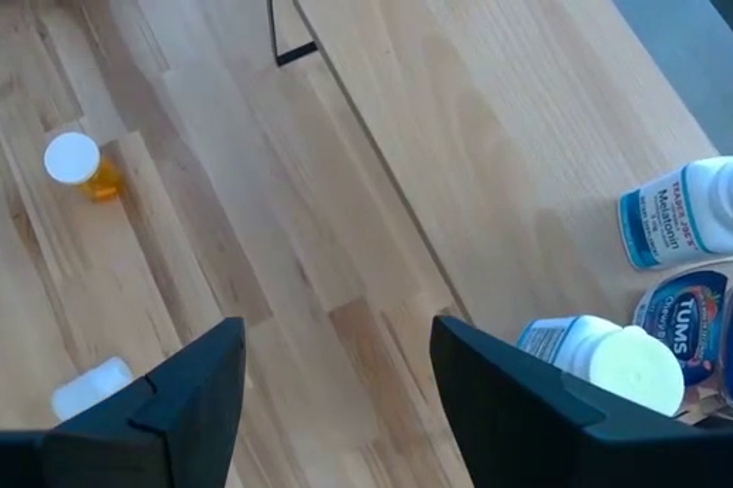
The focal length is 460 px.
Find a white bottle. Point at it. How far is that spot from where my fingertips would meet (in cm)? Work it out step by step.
Where the fingertips would meet: pixel (345, 335), depth ≈ 10.9 cm
White bottle: pixel (682, 213), depth ≈ 23.5 cm
Ahead = object depth - fingertip depth = 23.5 - 10.9 = 12.6 cm
Right of the fingertips ≈ 18.7 cm
Down from the fingertips ≈ -4.1 cm
Total distance = √(ahead² + right² + down²) = √(12.6² + 18.7² + (-4.1)²) = 22.9 cm
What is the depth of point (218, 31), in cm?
48.8
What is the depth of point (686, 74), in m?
1.364
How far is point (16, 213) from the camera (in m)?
0.450
